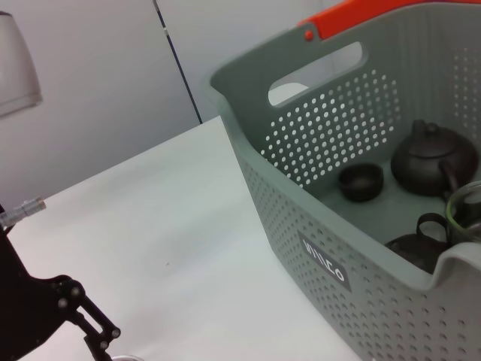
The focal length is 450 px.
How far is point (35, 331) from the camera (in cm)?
30.5
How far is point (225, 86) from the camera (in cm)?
39.4
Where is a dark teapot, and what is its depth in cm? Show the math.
Position in the image: (434, 161)
Opposite edges: (419, 193), (450, 131)
Size in pixels = √((450 - 419)² + (193 - 131)²) = 69 px
Real size ≈ 7.0 cm
Depth = focal length × real size / size in pixels = 450 × 7.0 / 69 = 45.7 cm
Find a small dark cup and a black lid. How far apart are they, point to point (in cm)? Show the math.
Small dark cup: pixel (361, 180), depth ≈ 48.9 cm
Black lid: pixel (433, 141), depth ≈ 45.4 cm
Difference across the image ≈ 7.3 cm
Depth difference = 48.9 - 45.4 = 3.5 cm
Straight-line distance = √(difference across the image² + depth difference²) = √(7.3² + 3.5²) = 8.1 cm
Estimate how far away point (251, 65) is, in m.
0.41
